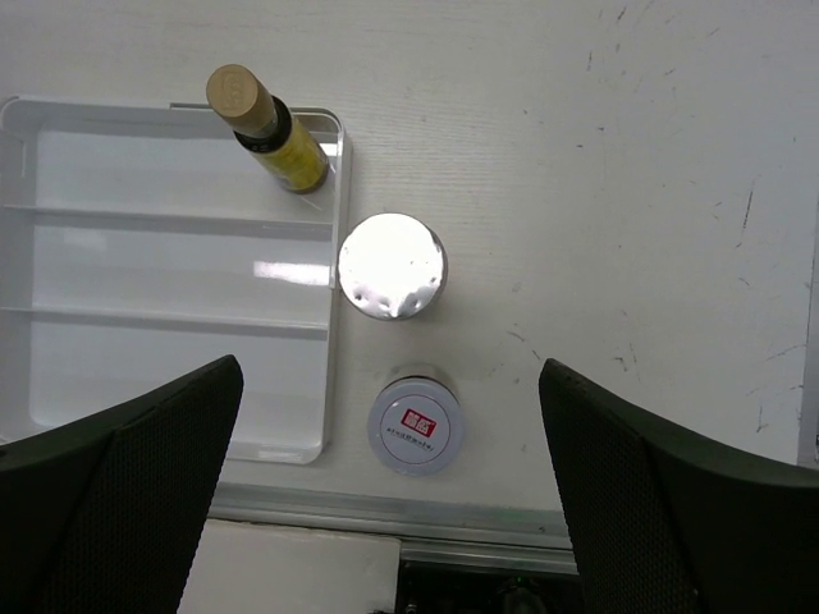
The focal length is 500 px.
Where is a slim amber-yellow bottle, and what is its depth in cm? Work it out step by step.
Position in the image: (269, 131)
Opposite edges: (247, 149), (287, 109)
Size in pixels = √((287 − 247)² + (149 − 109)²) = 57 px
Actual size ≈ 3.4 cm
Depth = focal length × actual size / size in pixels = 500 × 3.4 / 57 = 29.8 cm
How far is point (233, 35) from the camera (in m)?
0.41
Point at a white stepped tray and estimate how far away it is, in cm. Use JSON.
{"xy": [158, 256], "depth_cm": 41.4}
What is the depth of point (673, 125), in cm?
39.7
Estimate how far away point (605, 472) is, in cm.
9.9
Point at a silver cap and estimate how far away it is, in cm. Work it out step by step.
Position in the image: (390, 259)
Opposite edges: (354, 305), (429, 230)
Size in pixels = √((429 − 354)² + (305 − 230)²) = 106 px
Actual size ≈ 5.5 cm
Depth = focal length × actual size / size in pixels = 500 × 5.5 / 106 = 25.9 cm
